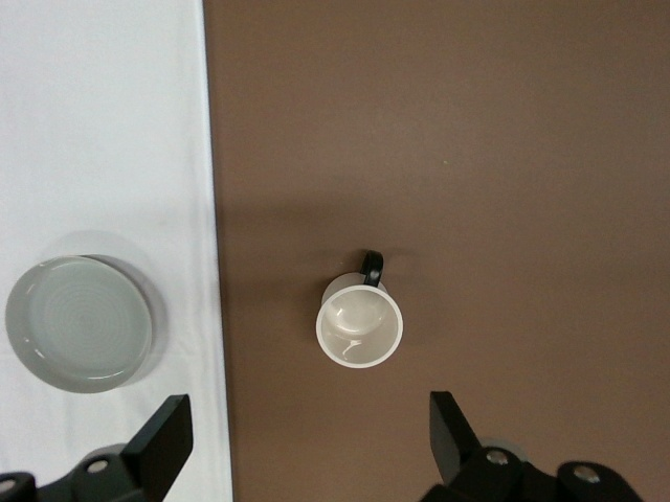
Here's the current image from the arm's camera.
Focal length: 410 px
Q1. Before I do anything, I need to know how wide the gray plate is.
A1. 18.7 cm

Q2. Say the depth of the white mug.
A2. 53.2 cm

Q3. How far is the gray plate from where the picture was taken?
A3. 52.8 cm

